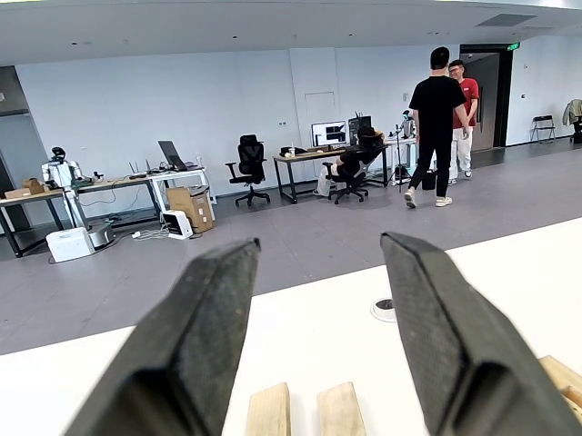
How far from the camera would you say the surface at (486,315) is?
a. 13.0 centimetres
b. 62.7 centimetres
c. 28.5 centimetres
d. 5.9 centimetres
d

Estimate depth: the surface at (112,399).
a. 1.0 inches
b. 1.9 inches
b

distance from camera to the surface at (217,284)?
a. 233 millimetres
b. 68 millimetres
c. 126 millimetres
b

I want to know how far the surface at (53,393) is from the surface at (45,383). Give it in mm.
27 millimetres

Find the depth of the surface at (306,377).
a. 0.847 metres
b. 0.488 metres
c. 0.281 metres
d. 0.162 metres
c

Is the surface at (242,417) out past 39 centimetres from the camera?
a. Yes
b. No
b

